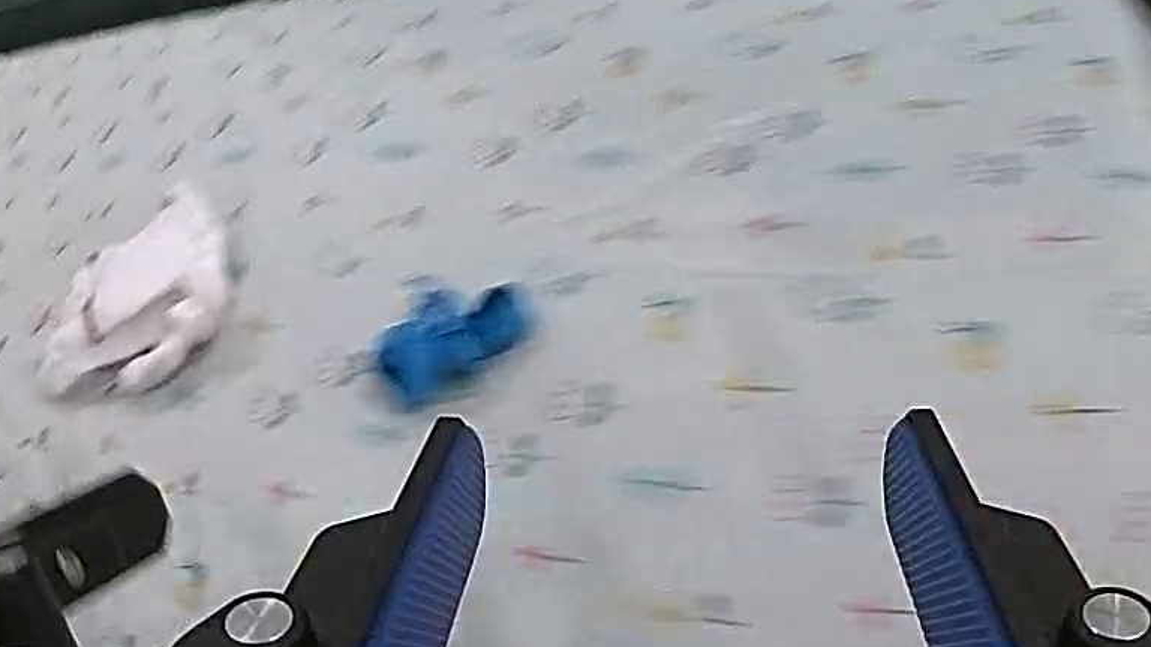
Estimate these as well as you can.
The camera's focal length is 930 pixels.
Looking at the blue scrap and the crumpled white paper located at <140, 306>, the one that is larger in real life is the crumpled white paper.
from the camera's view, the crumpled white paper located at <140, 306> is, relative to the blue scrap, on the left.
